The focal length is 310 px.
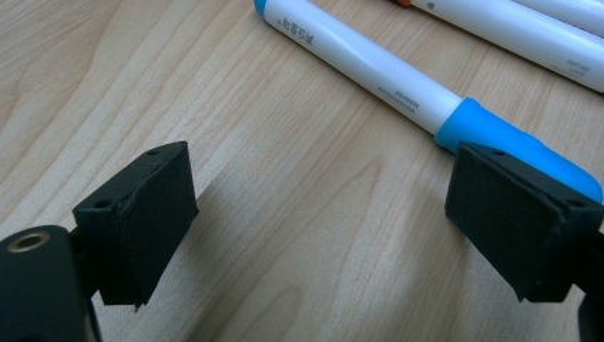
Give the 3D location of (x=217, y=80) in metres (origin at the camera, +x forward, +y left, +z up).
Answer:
(0.119, 0.033, 0.035)

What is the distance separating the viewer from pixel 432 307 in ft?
0.291

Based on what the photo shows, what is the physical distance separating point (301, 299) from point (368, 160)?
0.050 metres

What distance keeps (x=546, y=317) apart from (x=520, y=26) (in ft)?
0.332

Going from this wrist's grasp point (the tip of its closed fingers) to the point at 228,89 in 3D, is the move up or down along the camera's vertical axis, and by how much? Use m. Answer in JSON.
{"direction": "up", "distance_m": 0.027}

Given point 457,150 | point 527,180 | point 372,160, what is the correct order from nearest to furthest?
point 527,180 → point 457,150 → point 372,160

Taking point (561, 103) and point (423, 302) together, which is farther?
point (561, 103)

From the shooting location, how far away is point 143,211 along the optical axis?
61mm

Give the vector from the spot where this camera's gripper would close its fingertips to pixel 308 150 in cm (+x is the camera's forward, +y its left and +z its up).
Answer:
(0.0, 0.3, 0.3)

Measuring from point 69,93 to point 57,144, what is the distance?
0.072 ft

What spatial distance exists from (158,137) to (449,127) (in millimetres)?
98

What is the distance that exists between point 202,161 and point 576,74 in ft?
0.461

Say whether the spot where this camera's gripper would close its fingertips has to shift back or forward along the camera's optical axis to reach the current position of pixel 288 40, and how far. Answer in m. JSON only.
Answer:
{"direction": "forward", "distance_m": 0.020}

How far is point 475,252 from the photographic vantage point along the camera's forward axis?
0.312 ft

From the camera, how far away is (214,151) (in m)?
0.108

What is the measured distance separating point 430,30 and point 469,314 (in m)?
0.110

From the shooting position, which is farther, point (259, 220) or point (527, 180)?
point (259, 220)

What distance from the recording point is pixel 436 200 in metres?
0.102

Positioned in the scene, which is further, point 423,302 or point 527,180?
point 423,302

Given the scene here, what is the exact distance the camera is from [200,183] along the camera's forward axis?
0.103m

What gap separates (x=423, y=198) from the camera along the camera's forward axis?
10.2 centimetres

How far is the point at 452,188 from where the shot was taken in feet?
0.287

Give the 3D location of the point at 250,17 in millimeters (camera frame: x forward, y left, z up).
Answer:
(133, 22, 66)

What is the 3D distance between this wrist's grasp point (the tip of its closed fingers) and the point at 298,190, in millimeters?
14

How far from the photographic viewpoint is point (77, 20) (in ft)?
0.430

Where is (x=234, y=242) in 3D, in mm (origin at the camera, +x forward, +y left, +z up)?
(95, 21, -22)

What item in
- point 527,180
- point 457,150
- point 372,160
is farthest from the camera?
point 372,160
